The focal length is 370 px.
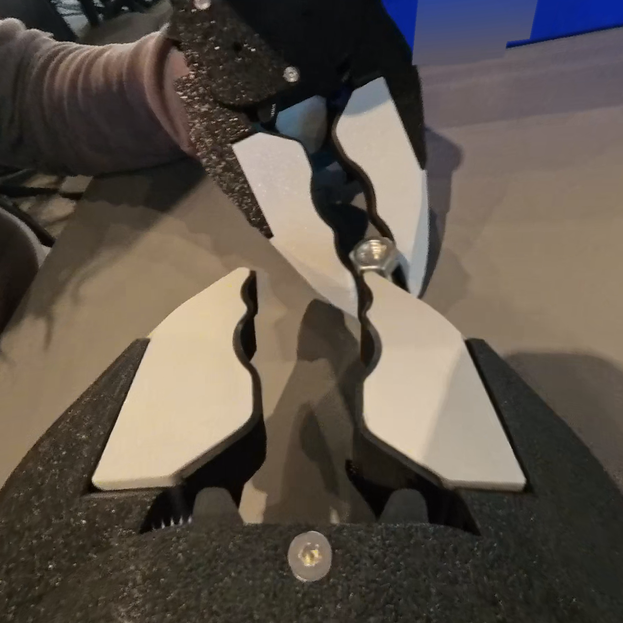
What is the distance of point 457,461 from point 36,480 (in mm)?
71

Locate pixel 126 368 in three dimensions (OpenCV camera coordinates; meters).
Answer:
(-0.042, 0.013, 0.084)

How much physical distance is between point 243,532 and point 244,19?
168 millimetres

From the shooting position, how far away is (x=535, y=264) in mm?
169

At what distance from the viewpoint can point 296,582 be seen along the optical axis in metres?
0.047

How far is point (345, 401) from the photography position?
161 millimetres

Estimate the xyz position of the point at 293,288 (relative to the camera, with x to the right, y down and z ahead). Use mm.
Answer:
(-10, -13, 201)

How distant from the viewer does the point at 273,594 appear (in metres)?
0.046

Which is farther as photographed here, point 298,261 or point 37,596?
point 298,261

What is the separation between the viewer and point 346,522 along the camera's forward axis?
13.8 cm

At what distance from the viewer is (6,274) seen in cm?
29.1

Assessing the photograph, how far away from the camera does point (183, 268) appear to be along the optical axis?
0.765 feet

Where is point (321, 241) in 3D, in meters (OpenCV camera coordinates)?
(0.004, -0.031, 0.158)

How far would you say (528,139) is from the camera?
0.687 ft

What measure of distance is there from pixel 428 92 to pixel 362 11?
0.140 metres

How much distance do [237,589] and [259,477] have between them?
11.4 centimetres

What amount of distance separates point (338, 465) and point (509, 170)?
0.178 m

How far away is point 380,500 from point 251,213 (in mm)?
124

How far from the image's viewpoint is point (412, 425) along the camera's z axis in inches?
2.80
